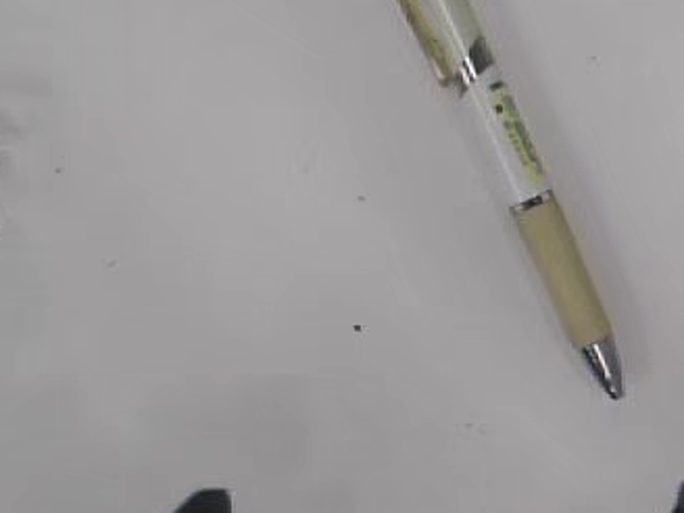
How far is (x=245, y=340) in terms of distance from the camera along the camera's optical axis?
0.268 m

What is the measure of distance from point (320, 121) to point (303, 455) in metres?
0.086

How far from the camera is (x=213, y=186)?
0.266m

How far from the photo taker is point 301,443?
268 mm

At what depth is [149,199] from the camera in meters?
0.268

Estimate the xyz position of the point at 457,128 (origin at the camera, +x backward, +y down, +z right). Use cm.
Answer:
(-25.9, -3.2, 2.9)

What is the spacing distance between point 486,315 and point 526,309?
0.010 metres

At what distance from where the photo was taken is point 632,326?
25.7 cm

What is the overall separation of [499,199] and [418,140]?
0.083ft

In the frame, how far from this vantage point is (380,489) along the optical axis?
10.48 inches

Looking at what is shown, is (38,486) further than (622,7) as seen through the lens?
Yes

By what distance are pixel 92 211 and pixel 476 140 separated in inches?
3.89

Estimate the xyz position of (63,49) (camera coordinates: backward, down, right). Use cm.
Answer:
(-26.8, -5.1, -6.8)

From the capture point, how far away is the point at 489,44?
0.257 meters

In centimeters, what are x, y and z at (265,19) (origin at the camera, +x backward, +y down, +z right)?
(-26.2, -5.9, -1.8)

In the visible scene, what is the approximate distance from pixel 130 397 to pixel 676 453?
143 mm

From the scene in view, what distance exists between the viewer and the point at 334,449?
0.267 meters

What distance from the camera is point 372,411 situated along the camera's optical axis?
26.5 centimetres

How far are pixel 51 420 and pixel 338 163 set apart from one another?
0.327 feet
